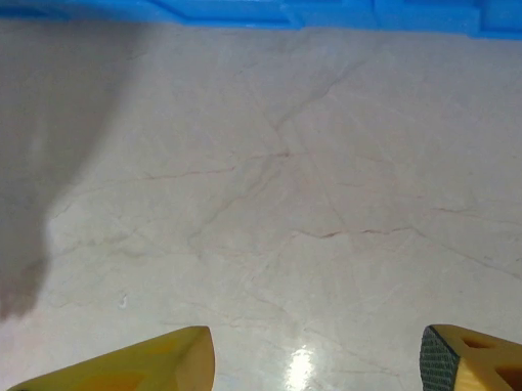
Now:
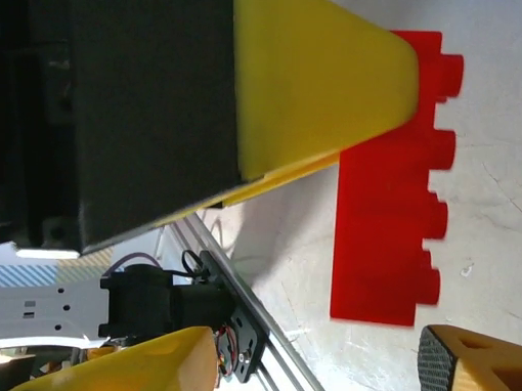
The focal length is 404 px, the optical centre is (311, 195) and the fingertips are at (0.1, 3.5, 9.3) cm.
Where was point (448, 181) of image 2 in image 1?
[81, 228]
